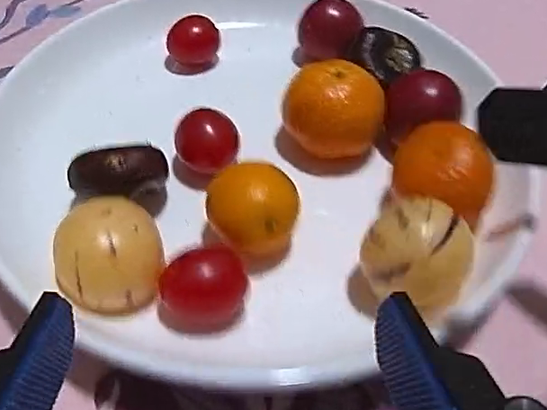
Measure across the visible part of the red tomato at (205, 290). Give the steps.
Physical size ≈ 3.1 cm
Opposite edges: (158, 290), (247, 290)
Size in the image = 247 - 158 = 89 px
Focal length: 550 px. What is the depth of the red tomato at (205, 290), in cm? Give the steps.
Depth = focal length × physical size / size in the image = 550 × 3.1 / 89 = 19.2 cm
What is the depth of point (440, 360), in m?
0.09
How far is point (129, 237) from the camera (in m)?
0.19
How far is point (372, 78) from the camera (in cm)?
24.3
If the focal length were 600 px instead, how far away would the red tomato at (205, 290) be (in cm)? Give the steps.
Depth = focal length × physical size / size in the image = 600 × 3.1 / 89 = 20.9 cm
